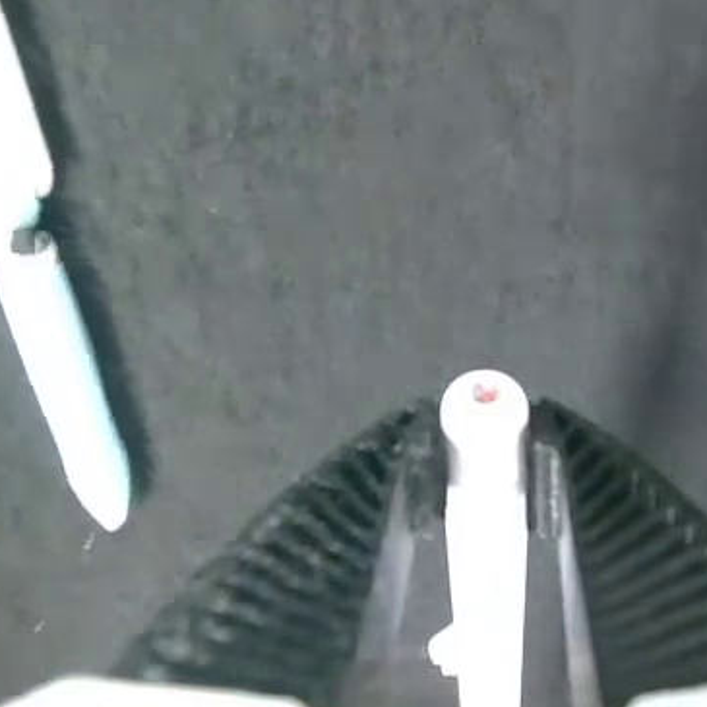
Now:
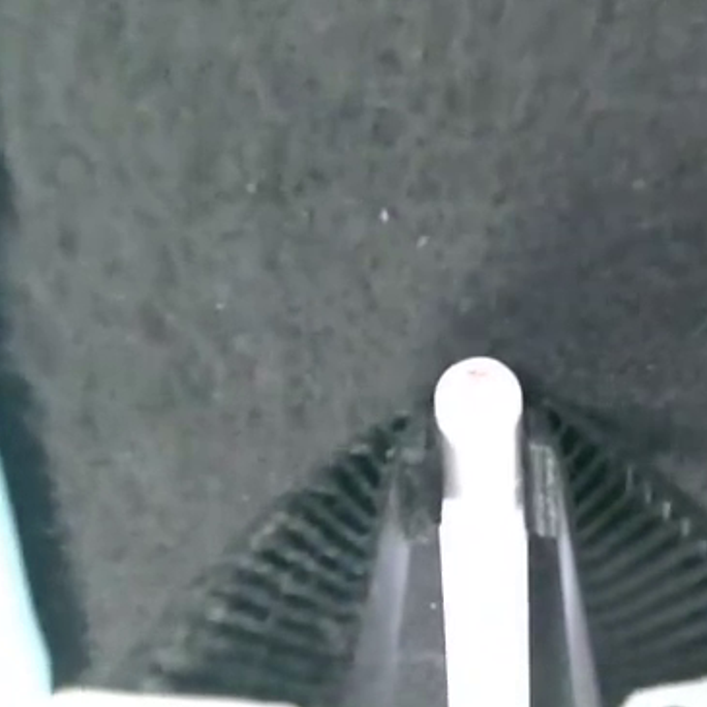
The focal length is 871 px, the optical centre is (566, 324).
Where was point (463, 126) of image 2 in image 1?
[363, 89]
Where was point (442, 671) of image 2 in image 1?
hidden
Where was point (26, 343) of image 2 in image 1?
[92, 243]
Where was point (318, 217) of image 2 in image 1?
[275, 153]
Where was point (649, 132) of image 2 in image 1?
[486, 89]
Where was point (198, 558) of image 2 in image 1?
[219, 389]
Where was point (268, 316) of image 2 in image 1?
[249, 220]
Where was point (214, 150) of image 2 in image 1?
[202, 110]
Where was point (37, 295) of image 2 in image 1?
[97, 210]
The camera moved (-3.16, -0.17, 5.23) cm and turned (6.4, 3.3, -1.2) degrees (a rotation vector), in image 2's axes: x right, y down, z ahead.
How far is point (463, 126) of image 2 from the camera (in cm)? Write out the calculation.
Match in image 1: (363, 89)
Lens distortion: small
With the camera's turn undone = (363, 89) rotated by (-6.4, -3.3, 1.2) degrees = (319, 183)
Disparity in x = 319 - 463 = -144 px
Pixels from centre = 319 - 566 = -247 px
Depth = (focal length * move right - pixels from centre * move ahead) / disparity = (871 * (-3.16) - (-247) * 5.23) / (-144) = (-2752.36 - (-1291.81)) / (-144) = -1460.55 / (-144) = 10.1 cm
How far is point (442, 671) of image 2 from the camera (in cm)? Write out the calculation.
Match in image 1: hidden, so can't triangulate
Estimated depth: about 13.6 cm
